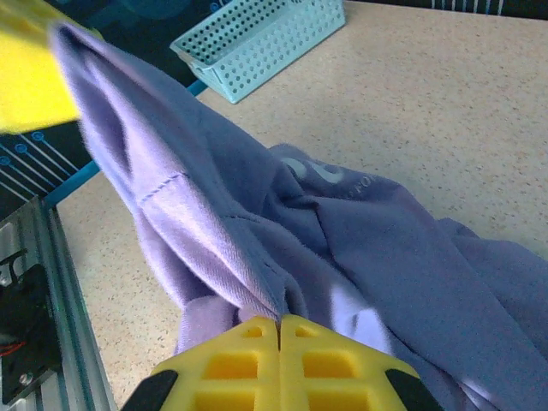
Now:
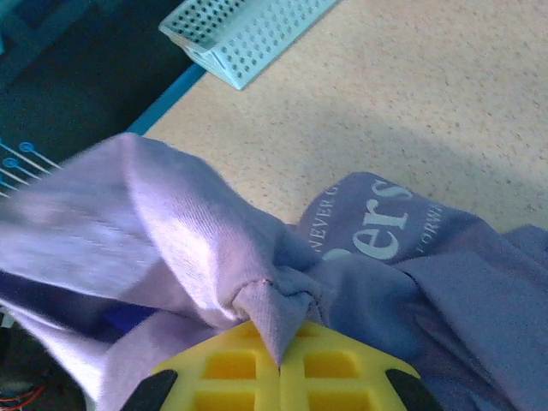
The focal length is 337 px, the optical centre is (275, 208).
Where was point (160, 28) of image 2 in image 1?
[171, 46]
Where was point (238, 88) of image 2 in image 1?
[232, 102]
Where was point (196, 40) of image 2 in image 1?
[201, 59]
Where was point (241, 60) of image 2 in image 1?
[237, 78]
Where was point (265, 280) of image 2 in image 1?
moved
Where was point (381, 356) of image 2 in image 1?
on the gripper
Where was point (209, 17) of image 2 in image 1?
[215, 41]
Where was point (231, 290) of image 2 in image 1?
moved
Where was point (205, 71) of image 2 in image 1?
[205, 86]
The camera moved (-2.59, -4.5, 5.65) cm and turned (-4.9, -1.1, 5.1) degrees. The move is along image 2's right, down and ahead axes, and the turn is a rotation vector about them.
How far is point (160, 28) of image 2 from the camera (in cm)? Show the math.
In image 1: (171, 46)
Lens distortion: small
Without the rotation = (171, 46) rotated by (4.9, 1.1, -5.1) degrees = (158, 20)
Parallax in y = 20 - 28 = -8 px, too small to triangulate
Depth by eye ≈ 57.2 cm
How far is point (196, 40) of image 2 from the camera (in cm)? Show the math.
In image 1: (201, 59)
Lens distortion: small
Without the rotation = (201, 59) rotated by (4.9, 1.1, -5.1) degrees = (190, 31)
Parallax in y = 31 - 40 = -9 px, too small to triangulate
Depth by eye ≈ 62.7 cm
